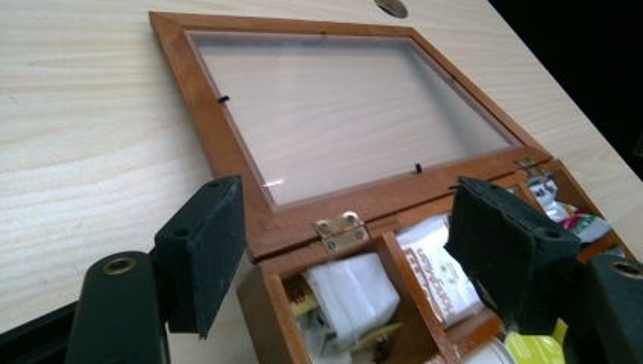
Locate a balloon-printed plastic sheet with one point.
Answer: not in this picture
